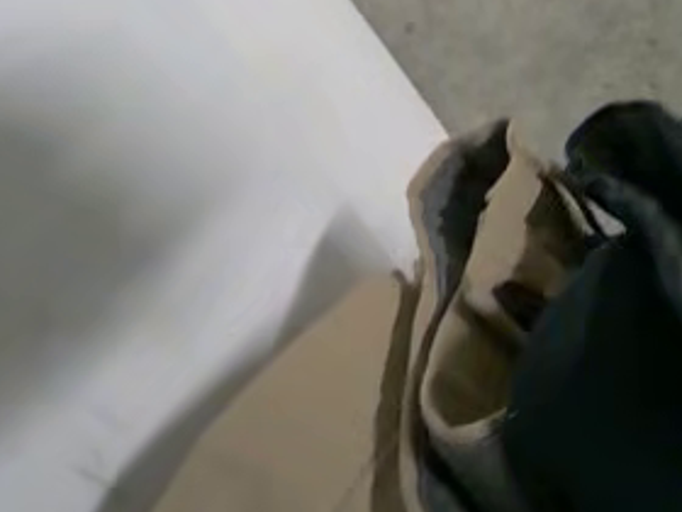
> What's the range from the camera to pixel (412,369) in centimeters? Tell me briefly.
Depth: 21.5 centimetres.
> What's the range from the camera to pixel (244,454) in centimeters? Tell me briefly.
Depth: 19.5 centimetres.
> What's the range from the camera to pixel (517,184) in centimeters? Tell me briefly.
Depth: 27.5 centimetres.
